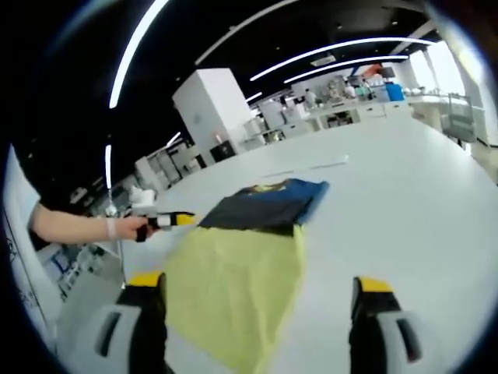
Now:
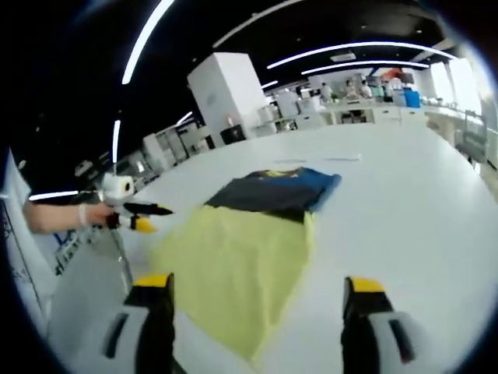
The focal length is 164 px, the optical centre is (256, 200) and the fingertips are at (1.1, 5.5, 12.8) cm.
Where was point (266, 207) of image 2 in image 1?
[256, 224]
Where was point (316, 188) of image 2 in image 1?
[303, 199]
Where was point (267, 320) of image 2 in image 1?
[264, 339]
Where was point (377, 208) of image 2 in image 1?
[369, 210]
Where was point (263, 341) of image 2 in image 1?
[261, 361]
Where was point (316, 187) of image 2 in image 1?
[303, 197]
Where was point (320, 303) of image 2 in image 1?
[319, 314]
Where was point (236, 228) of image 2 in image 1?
[228, 248]
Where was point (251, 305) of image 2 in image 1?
[248, 325]
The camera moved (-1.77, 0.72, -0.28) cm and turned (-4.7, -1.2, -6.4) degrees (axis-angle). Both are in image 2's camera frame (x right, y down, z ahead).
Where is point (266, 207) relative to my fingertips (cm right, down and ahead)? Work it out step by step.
Same point in image 1: (256, 224)
Lens distortion: small
Corrected for the turn = (256, 224) rotated by (4.7, 1.2, 6.4) degrees = (258, 210)
Shift in x = 258 - 266 = -8 px, too small to triangulate
Depth: about 34.4 cm
Right of the camera = (x - centre x) * depth / focal length = (266 - 256) * 34.4 / 164 = 2.1 cm
Down from the camera = (y - centre y) * depth / focal length = (207 - 200) * 34.4 / 164 = 1.5 cm
From the fingertips = (right, down, depth) - fingertips = (2.1, 1.5, 34.4) - (1.1, 5.5, 12.8) = (1.0, -4.0, 21.6) cm
Between the fingers? no
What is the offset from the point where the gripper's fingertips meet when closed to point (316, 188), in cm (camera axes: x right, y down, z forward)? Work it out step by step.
Same point in image 1: (303, 199)
Lens distortion: small
Corrected for the turn = (303, 199) rotated by (4.7, 1.2, 6.4) degrees = (307, 191)
Shift in x = 307 - 316 = -9 px, too small to triangulate
Depth: about 33.4 cm
Right of the camera: about 12.7 cm
Down from the camera: about -2.6 cm
From the fingertips = (right, down, depth) - fingertips = (12.7, -2.6, 33.4) - (1.1, 5.5, 12.8) = (11.6, -8.1, 20.6) cm
Between the fingers? no
